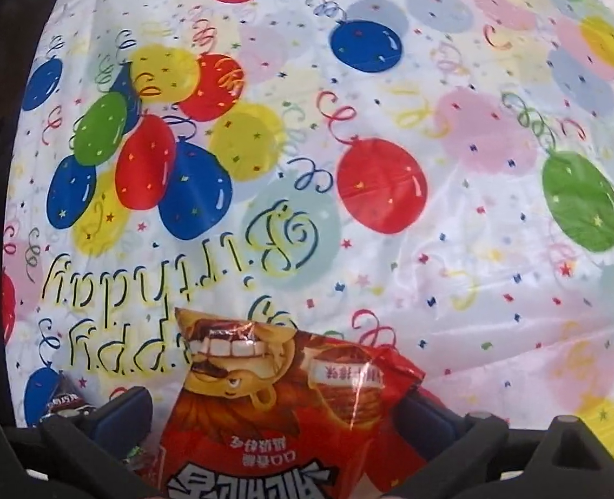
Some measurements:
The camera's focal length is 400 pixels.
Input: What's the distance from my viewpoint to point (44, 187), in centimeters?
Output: 21.5 centimeters.
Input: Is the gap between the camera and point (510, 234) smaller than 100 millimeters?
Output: No.
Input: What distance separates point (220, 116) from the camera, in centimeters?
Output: 20.5 centimeters.
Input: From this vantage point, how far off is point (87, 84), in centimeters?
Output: 23.4 centimeters.
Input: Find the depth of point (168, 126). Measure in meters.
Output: 0.197 meters.
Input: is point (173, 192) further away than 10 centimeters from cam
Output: Yes.
